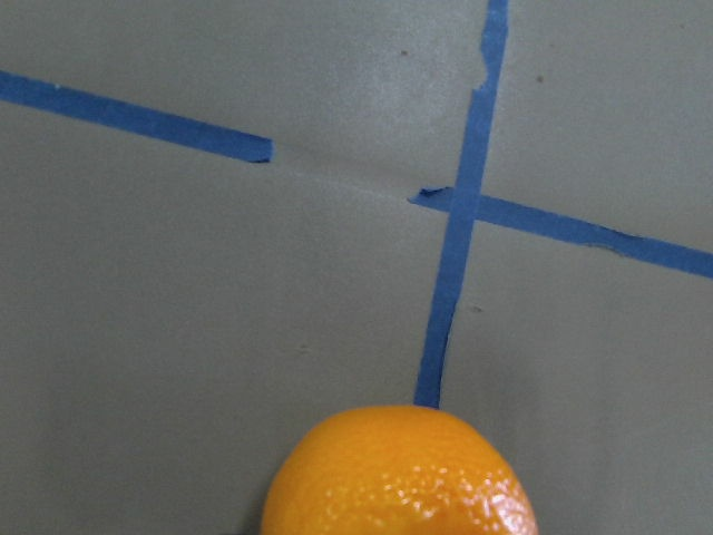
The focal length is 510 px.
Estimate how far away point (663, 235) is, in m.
0.20
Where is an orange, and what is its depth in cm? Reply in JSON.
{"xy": [387, 470], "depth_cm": 12.6}
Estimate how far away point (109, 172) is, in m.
0.17
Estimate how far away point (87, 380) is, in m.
0.16
